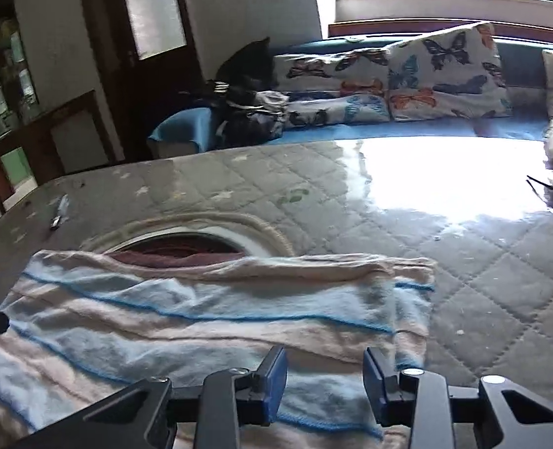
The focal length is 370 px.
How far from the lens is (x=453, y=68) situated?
148.0 cm

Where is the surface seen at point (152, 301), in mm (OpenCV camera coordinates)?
(-97, 57, 269)

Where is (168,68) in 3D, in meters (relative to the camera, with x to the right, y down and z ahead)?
(-0.791, -1.119, 2.376)

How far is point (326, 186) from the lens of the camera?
15.02 inches

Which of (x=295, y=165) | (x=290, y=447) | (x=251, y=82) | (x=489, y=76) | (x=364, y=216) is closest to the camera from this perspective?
(x=290, y=447)

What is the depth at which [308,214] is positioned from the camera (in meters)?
0.340

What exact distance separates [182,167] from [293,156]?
176mm

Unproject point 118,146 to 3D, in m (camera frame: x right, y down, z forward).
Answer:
(-1.242, -0.631, 2.640)

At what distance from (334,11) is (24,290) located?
8.253ft

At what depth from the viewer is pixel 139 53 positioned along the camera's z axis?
2489 mm

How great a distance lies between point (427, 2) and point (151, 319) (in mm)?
2579

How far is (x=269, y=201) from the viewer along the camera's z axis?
1.251 feet

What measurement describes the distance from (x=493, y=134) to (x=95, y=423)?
1560mm

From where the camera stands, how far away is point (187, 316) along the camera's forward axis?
247 millimetres

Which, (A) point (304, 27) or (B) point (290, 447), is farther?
(A) point (304, 27)

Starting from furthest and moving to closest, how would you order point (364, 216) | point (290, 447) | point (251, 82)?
point (251, 82) > point (364, 216) > point (290, 447)

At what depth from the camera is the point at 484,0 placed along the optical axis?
1.819 metres

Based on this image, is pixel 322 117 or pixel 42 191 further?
pixel 322 117

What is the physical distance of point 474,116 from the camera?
1.456 m

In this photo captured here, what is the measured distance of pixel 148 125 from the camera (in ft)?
8.776

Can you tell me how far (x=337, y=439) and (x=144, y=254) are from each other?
265 millimetres

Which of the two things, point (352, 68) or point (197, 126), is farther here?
point (352, 68)

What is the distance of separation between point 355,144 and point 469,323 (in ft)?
1.070
